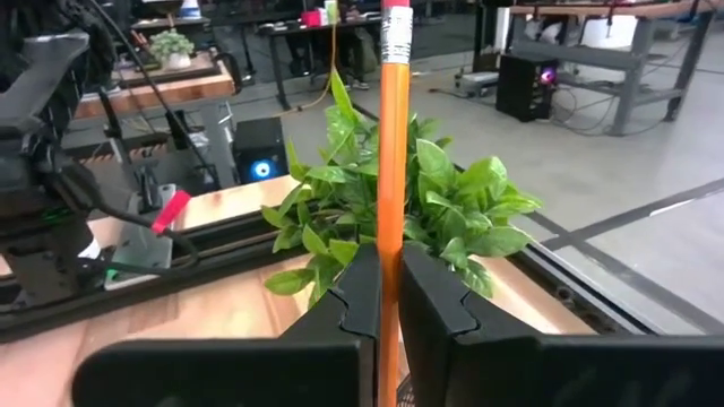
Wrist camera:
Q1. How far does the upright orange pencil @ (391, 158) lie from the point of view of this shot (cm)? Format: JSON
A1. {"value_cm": 9.6}

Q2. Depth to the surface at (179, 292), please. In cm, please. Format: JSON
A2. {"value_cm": 32.1}

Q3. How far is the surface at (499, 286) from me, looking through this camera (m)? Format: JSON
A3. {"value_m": 0.295}

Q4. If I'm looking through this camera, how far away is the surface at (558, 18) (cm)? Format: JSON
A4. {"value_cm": 297.5}

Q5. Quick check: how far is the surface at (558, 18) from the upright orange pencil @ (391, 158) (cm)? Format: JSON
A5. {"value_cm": 360.9}

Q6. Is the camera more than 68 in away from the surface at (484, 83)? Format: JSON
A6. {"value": true}

